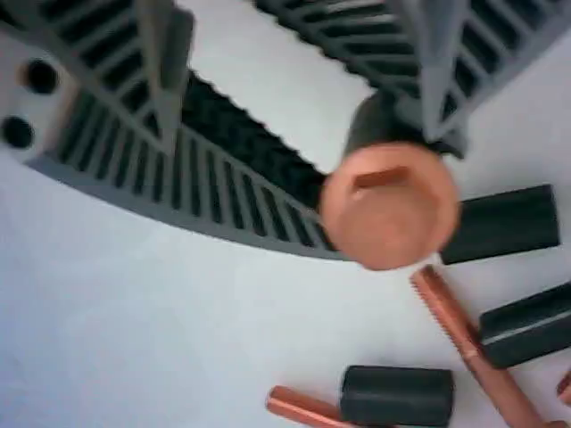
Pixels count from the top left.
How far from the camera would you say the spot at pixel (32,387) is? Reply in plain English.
About 8.1 in from the camera.

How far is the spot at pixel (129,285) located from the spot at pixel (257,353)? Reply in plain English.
It comes to 3.2 in.

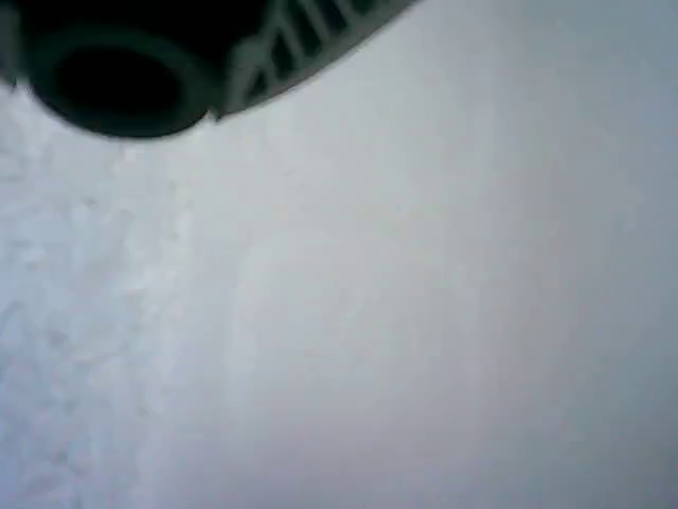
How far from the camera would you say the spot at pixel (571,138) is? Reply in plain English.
About 8.9 in from the camera.

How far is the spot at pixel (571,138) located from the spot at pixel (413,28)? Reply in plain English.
It comes to 3.5 in.

